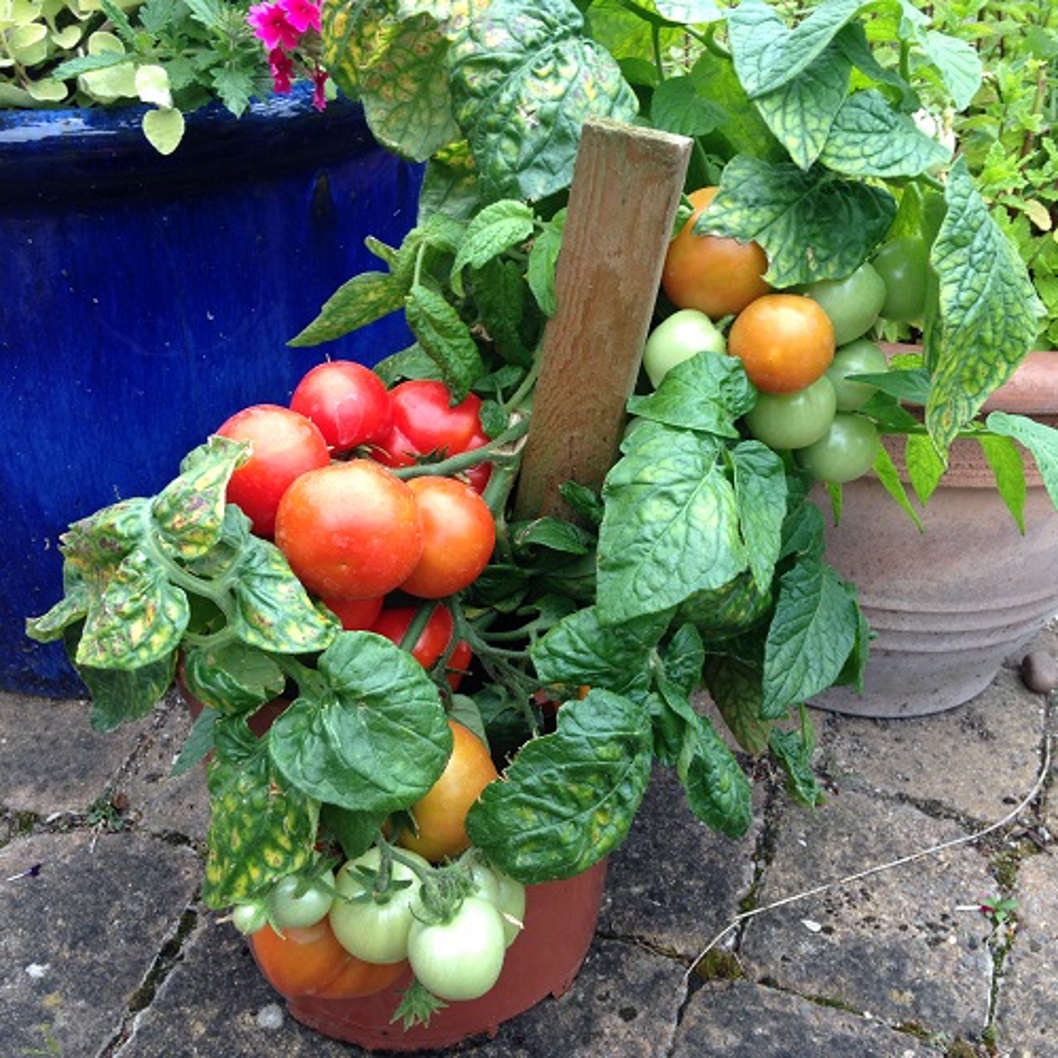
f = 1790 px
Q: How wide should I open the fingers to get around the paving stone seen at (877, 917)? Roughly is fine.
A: ~135 millimetres
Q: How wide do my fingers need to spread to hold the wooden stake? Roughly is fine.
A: ~37 millimetres
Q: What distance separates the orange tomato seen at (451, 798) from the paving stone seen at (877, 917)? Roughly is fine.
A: ~332 millimetres
